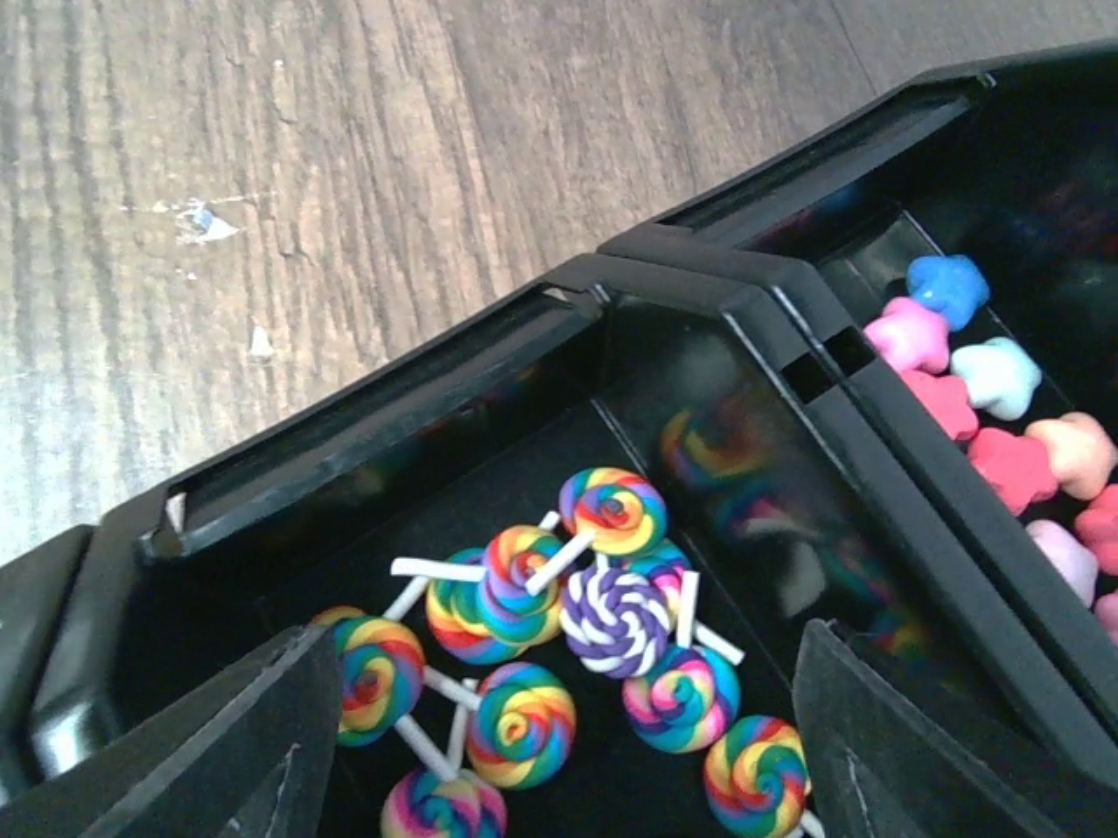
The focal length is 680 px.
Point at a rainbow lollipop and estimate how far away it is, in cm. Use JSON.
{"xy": [521, 728], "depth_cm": 15.1}
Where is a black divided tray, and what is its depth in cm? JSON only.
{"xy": [987, 164], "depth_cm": 18.6}
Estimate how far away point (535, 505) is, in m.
0.174
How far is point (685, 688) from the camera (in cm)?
15.6
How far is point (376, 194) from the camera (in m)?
0.198
